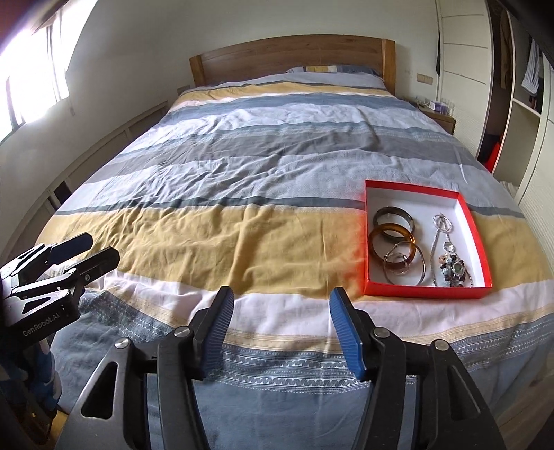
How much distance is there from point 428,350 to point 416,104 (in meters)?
2.066

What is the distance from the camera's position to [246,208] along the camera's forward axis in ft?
1.280

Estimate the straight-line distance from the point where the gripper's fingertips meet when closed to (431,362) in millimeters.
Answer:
94

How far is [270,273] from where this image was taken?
0.292m

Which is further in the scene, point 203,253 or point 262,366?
point 203,253

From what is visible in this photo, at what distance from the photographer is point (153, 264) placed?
31.3 centimetres

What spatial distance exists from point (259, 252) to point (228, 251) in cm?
5.0

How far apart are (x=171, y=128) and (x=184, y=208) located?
2.826 ft

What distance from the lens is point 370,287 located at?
0.241m

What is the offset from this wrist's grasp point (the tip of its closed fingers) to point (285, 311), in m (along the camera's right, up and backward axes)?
(0.003, -0.053, -0.116)

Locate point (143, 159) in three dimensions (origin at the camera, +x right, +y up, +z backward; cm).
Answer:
(-55.8, 31.1, -68.9)

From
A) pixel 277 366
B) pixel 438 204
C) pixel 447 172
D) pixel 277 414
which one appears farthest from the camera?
pixel 447 172

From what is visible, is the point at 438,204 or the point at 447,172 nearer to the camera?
the point at 438,204

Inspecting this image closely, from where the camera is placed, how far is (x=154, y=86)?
5.004 feet

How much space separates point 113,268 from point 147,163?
0.678 m

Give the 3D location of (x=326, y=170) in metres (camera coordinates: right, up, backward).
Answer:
(0.097, 0.143, -0.445)

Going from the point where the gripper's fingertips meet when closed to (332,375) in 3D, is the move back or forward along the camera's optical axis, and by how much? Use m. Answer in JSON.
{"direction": "forward", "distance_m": 0.056}

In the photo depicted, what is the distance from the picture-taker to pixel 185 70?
150.8cm

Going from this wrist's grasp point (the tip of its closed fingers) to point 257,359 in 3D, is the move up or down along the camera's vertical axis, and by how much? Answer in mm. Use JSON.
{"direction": "down", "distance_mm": 103}

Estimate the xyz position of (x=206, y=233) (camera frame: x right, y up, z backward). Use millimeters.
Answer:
(-130, 4, -357)

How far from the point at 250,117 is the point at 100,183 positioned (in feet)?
2.279

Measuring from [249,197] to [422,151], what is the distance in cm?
50.1

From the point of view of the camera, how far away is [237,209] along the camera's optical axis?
1.282 ft

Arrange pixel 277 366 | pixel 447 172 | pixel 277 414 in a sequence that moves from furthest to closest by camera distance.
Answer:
1. pixel 447 172
2. pixel 277 366
3. pixel 277 414

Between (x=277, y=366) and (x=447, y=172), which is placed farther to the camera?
(x=447, y=172)

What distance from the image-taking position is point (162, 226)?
0.382 metres

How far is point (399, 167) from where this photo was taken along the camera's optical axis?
0.424m
